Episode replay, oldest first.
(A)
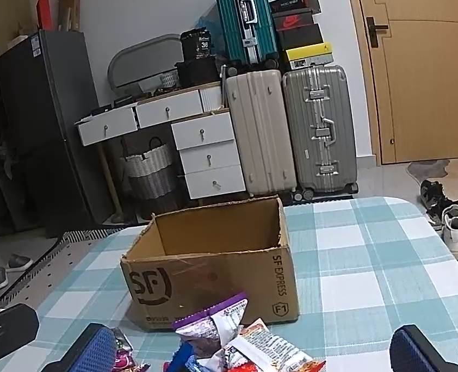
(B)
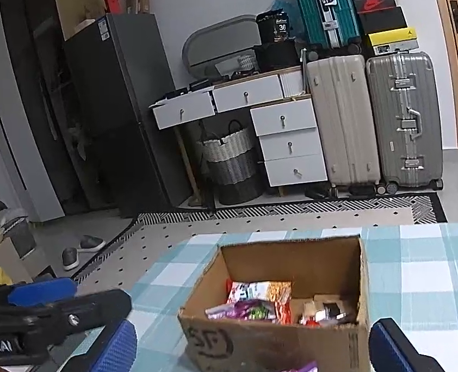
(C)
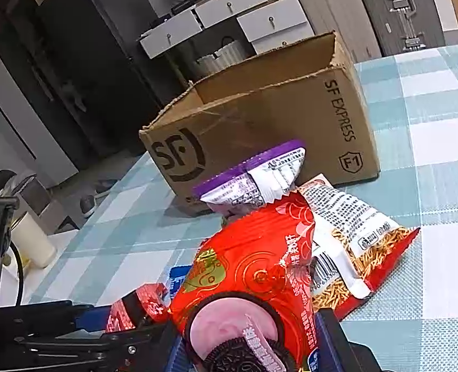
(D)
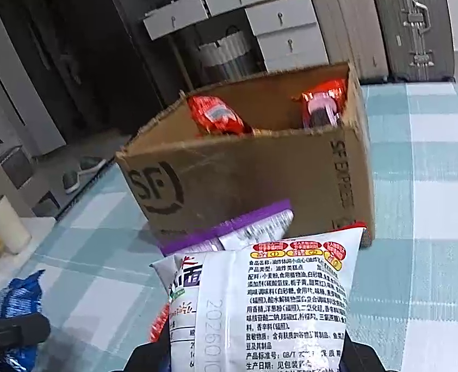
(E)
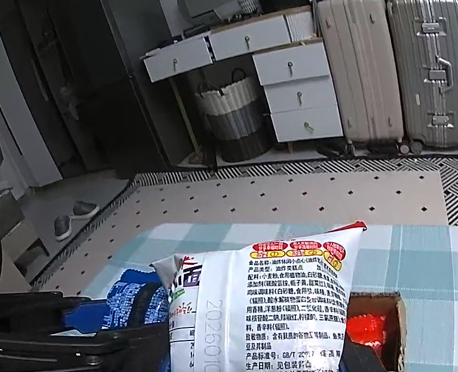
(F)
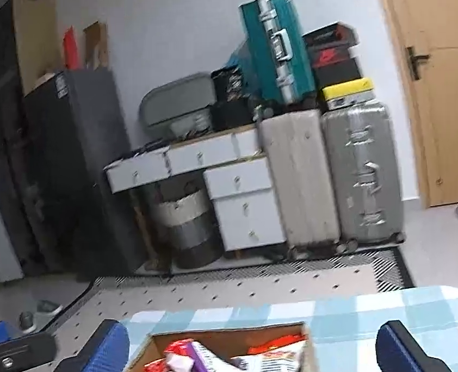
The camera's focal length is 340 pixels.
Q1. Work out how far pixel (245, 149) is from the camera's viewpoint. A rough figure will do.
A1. about 2.0 m

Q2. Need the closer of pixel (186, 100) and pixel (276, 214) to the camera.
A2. pixel (276, 214)

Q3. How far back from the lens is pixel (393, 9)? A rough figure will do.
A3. about 1.9 m

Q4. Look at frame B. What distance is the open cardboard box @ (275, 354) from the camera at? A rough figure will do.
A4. about 0.3 m

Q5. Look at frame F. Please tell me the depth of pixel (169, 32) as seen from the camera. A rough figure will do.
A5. about 2.4 m

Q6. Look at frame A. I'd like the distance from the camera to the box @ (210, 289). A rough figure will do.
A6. about 0.4 m

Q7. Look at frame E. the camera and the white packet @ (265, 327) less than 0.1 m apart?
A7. yes

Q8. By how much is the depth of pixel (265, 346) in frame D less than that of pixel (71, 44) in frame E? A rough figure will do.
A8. 2.1 m

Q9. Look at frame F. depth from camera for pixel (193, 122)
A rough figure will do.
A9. about 2.3 m

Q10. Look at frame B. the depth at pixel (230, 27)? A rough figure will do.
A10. about 2.3 m

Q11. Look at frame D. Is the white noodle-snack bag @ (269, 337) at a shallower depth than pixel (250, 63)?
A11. yes

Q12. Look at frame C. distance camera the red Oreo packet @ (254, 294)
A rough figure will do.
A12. about 0.1 m

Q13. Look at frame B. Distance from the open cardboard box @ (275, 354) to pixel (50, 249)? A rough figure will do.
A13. about 2.9 m

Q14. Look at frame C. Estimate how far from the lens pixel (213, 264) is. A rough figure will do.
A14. about 0.1 m

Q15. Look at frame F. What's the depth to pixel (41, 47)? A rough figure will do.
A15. about 2.5 m

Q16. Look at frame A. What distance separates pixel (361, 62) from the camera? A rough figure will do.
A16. about 2.3 m

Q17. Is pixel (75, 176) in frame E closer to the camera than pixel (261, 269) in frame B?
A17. no

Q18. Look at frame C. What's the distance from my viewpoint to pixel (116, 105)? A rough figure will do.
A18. about 2.6 m

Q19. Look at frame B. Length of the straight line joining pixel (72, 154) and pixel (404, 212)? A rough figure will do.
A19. about 2.8 m

